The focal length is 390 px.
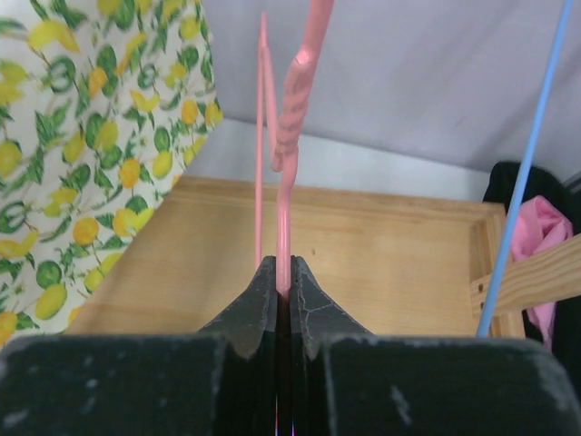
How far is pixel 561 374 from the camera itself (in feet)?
0.108

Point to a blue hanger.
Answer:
(525, 173)

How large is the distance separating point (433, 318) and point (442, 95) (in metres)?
0.274

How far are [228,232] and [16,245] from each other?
296 mm

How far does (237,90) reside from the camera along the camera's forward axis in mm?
530

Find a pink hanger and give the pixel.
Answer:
(283, 136)

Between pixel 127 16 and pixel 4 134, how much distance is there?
0.107 meters

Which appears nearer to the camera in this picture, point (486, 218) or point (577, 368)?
point (577, 368)

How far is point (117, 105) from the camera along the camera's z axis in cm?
26.4

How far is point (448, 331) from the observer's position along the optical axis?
1.587ft

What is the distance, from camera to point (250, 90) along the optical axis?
52.8 centimetres

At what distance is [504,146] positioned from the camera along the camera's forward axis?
541 mm

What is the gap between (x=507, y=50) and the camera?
16.07 inches

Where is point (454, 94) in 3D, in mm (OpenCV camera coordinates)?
(198, -149, 473)

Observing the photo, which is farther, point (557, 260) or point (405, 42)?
point (405, 42)

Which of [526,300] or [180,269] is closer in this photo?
[526,300]

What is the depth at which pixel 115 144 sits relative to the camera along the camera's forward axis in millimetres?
276

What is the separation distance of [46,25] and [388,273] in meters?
0.434

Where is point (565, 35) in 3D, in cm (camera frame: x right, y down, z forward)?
(26.9, -17.8, 38.2)
